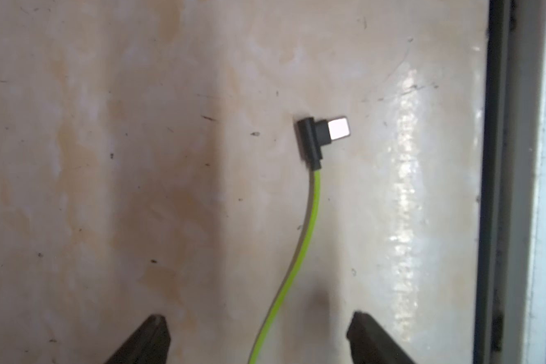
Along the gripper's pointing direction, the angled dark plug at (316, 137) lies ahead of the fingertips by 4.4 cm.
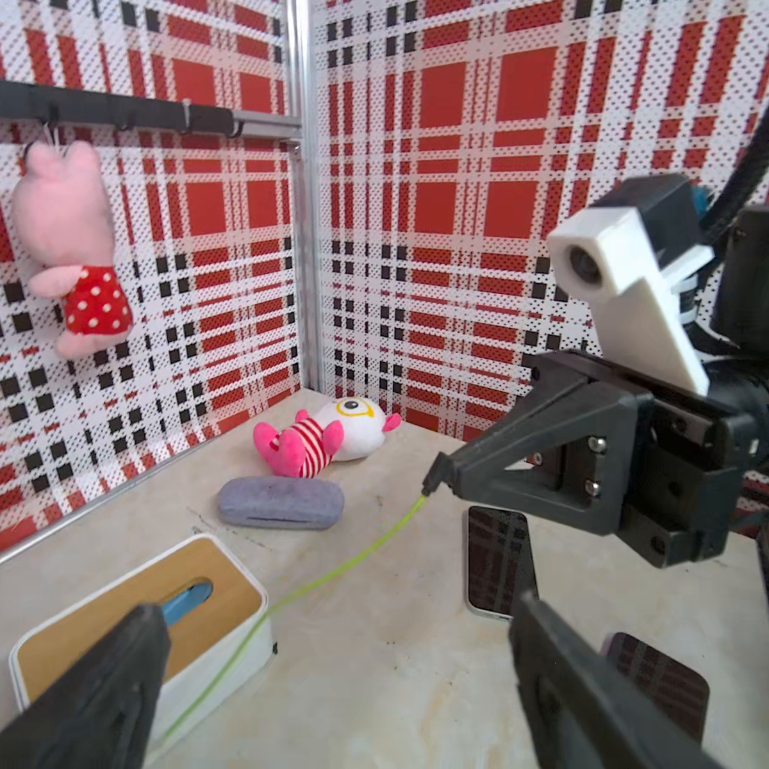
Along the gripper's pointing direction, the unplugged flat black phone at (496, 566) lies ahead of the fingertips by 27.4 cm.
